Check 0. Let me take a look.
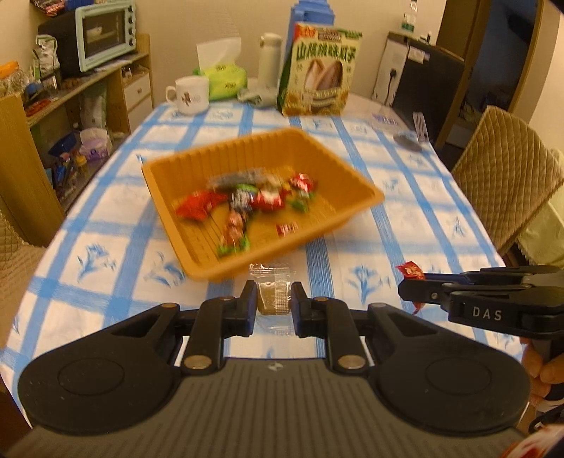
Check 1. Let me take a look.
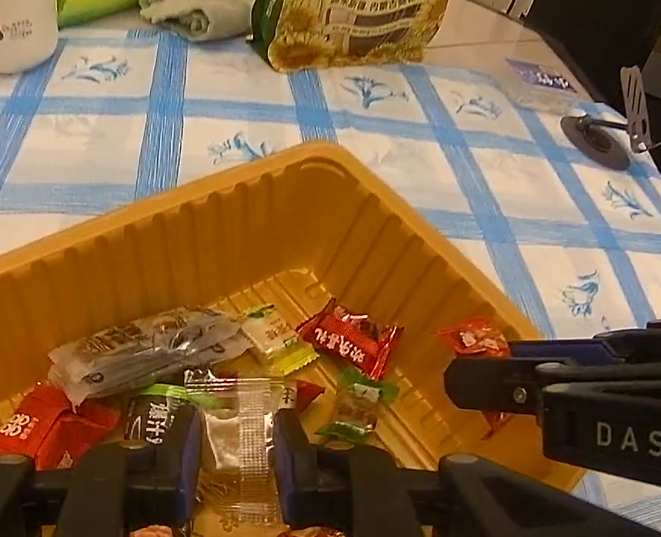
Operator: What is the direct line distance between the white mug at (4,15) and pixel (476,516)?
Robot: Roughly 0.453 m in a straight line.
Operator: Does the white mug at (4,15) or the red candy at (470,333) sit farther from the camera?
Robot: The white mug sits farther back.
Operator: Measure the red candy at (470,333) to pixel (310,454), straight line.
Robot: Close to 0.122 m.
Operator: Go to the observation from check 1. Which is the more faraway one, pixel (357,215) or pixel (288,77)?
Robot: It's pixel (288,77).
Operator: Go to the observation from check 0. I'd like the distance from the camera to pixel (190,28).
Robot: Close to 1.001 m.
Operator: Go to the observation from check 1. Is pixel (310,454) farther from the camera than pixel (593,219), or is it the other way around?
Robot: Pixel (593,219) is farther.
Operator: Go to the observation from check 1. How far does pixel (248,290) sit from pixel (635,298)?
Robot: roughly 0.296 m
